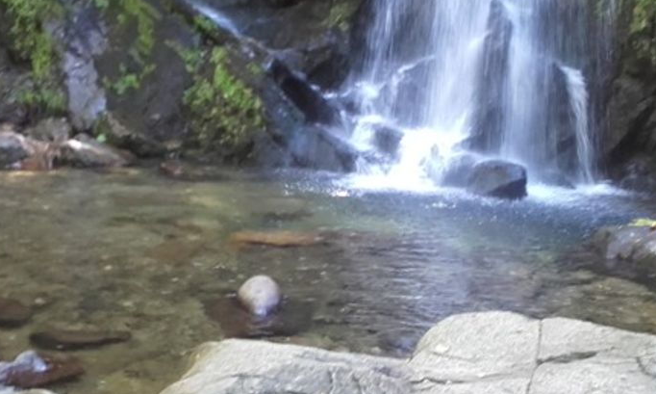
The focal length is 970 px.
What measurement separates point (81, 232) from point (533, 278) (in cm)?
380

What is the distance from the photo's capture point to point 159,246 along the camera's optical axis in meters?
7.94

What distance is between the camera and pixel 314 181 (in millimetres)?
11016

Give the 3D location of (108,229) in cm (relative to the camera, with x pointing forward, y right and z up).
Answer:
(846, -191, -28)

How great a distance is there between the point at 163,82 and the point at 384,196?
12.8 feet

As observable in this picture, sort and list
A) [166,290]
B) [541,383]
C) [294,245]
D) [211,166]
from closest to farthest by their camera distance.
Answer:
[541,383]
[166,290]
[294,245]
[211,166]

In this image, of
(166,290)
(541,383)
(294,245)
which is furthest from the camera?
(294,245)

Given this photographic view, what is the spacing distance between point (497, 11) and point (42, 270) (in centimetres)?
735

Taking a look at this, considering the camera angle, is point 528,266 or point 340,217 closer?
point 528,266

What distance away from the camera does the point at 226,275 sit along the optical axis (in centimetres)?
715

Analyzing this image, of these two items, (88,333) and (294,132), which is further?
(294,132)

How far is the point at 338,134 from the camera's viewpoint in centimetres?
1236

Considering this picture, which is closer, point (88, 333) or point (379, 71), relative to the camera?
point (88, 333)

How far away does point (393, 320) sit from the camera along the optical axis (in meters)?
6.29

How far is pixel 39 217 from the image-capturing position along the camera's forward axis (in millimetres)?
8873

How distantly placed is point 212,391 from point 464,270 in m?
4.02

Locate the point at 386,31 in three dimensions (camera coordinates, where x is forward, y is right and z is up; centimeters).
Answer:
(1335, 80, 227)

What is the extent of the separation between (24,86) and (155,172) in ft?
9.72

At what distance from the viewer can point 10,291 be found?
21.9 feet

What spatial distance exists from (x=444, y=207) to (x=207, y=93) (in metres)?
4.06

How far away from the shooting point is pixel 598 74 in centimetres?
1189

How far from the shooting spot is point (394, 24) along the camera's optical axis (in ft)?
43.7

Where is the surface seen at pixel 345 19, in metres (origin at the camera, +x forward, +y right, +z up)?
(13.42, 0.25, 2.44)
